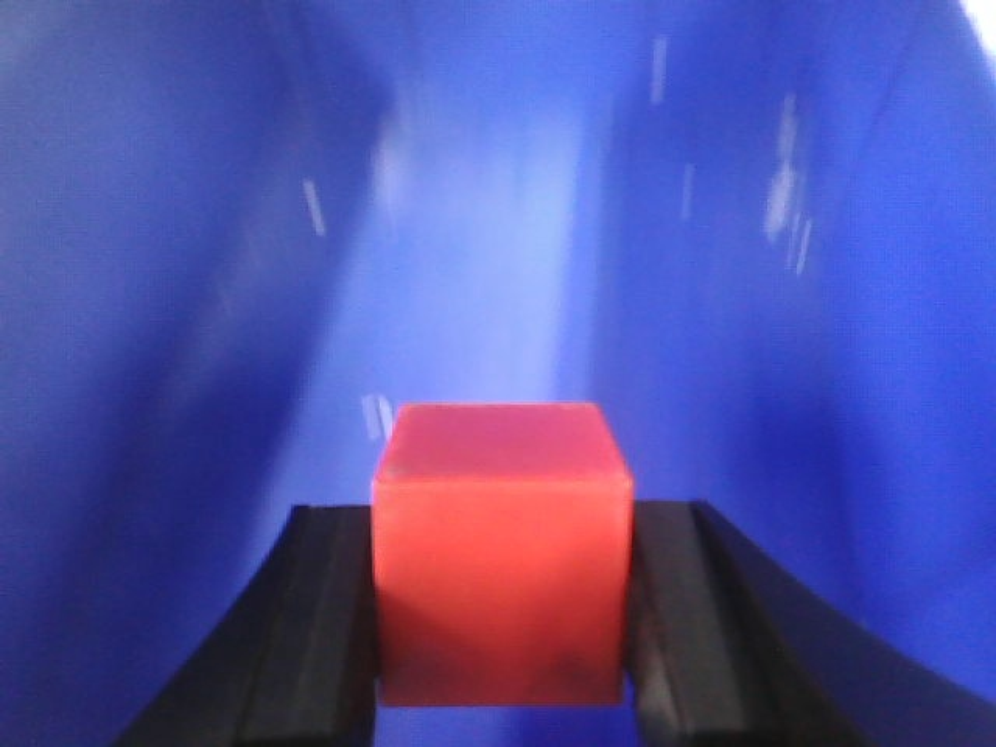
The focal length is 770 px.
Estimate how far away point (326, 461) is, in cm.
34.3
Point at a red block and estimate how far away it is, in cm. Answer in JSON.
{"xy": [503, 501], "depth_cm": 9.9}
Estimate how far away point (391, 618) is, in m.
0.10
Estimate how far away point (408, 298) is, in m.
0.39
